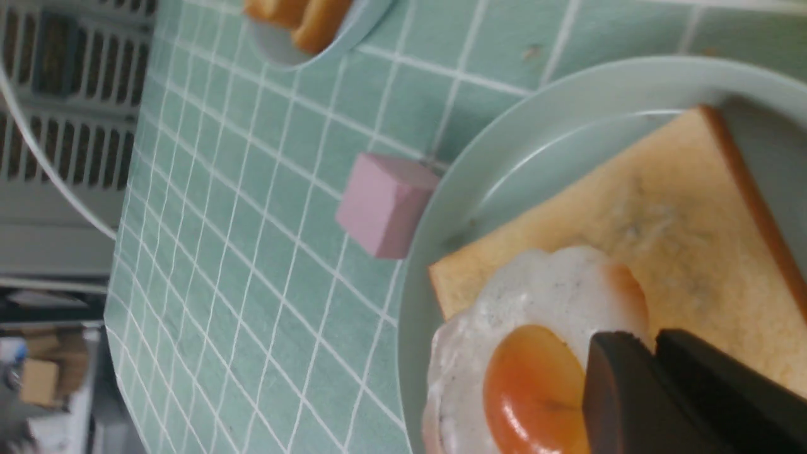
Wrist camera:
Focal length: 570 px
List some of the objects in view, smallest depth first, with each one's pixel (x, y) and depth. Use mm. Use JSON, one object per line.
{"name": "orange-brown food piece", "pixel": [534, 384], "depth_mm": 133}
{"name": "bread slice", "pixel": [681, 206], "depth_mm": 155}
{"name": "light green plate", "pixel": [548, 140], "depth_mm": 208}
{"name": "pink cube", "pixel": [384, 199], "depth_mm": 232}
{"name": "white bowl", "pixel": [275, 43], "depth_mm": 348}

